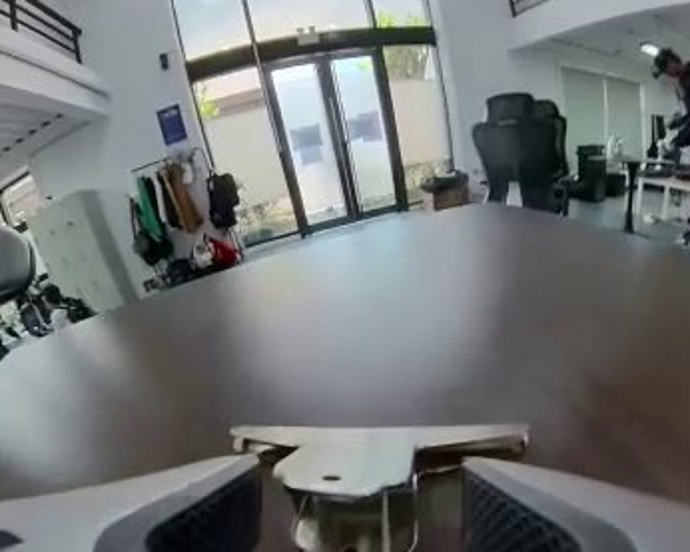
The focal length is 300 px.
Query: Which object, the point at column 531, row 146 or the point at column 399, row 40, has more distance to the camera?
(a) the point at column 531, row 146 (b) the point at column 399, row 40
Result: (b)
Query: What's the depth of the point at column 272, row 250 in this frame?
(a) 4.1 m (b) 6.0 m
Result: (a)
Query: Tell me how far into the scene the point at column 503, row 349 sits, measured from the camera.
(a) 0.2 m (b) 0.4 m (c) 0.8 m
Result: (a)
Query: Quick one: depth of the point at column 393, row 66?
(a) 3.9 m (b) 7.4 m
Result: (a)
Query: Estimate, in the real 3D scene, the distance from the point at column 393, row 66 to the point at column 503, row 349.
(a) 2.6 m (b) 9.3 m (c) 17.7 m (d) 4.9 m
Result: (d)
